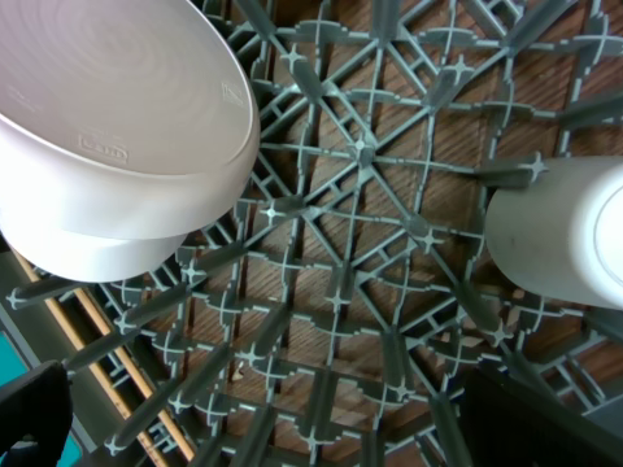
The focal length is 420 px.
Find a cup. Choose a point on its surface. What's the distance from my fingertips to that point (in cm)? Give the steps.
Where the fingertips would meet: pixel (264, 386), depth ≈ 9.5 cm
Cup: pixel (593, 234), depth ≈ 15.4 cm
Ahead = object depth − fingertip depth = 15.4 − 9.5 = 5.9 cm
Right of the fingertips ≈ 12.2 cm
Down from the fingertips ≈ -3.4 cm
Straight-line distance = √(ahead² + right² + down²) = √(5.9² + 12.2² + (-3.4)²) = 14.0 cm
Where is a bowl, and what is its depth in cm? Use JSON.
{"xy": [75, 118], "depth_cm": 15.1}
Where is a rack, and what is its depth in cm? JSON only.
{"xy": [373, 156], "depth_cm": 26.6}
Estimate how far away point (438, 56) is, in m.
0.253
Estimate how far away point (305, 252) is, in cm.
29.0
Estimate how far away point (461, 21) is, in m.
0.250
